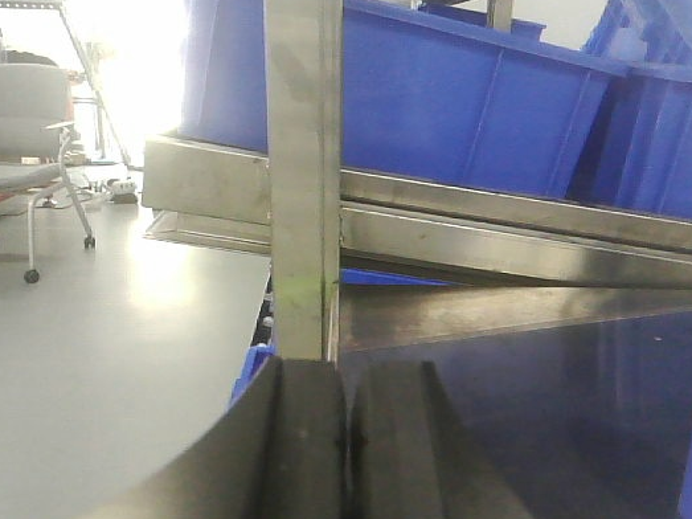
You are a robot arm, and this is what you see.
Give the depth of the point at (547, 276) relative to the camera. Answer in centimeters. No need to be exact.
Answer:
64cm.
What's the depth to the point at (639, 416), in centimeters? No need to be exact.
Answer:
41cm.
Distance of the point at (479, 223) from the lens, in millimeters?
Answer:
About 638mm from the camera.
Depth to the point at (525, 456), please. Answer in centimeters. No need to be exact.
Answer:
I'd say 36cm.
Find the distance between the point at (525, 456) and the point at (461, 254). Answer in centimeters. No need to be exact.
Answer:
Roughly 28cm.
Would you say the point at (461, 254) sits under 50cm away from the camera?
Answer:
nope
